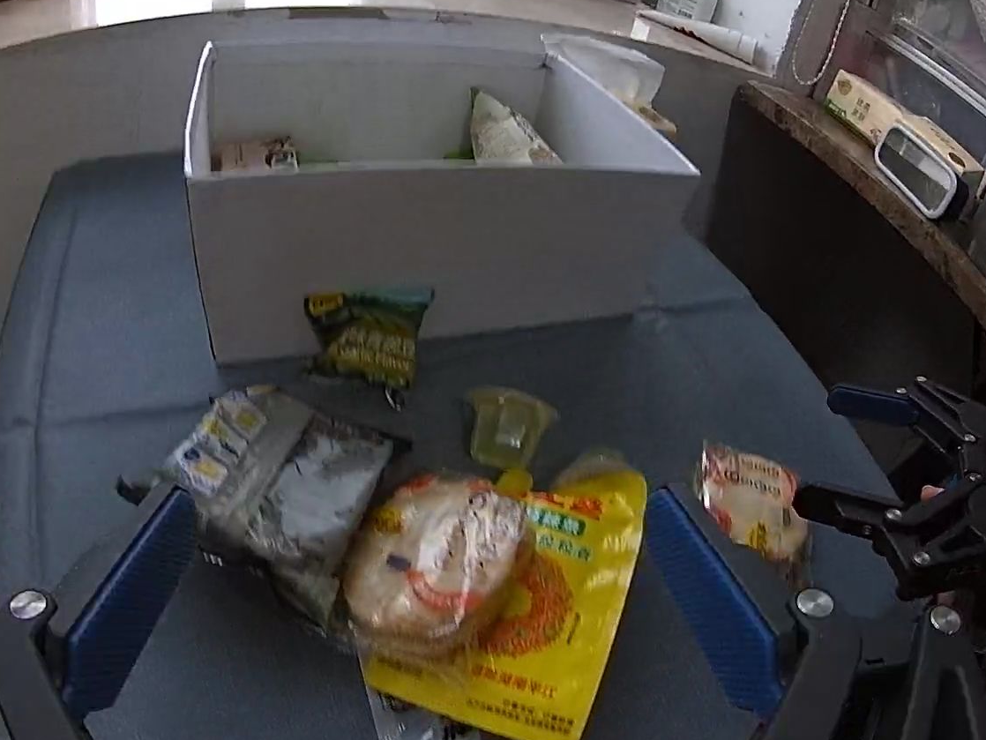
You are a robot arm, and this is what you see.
Q: Would shoving the small carton at x=257, y=153 rightward bring it closer to the middle of the picture?
[A] yes
[B] no
A: [A]
Q: Which side edge of the image is the jelly cup not nearer to than the silver foil packet at x=310, y=497, left or right?
[A] right
[B] left
A: [B]
Q: Would the NumPy slice img[:, img.shape[1] // 2:] include the silver foil packet at x=310, y=497?
[A] yes
[B] no
A: [B]
Q: Which side should I shove the small carton at x=257, y=153 from, left or right, so it slides out of the frame across the more distant side edge?
[A] right
[B] left
A: [B]
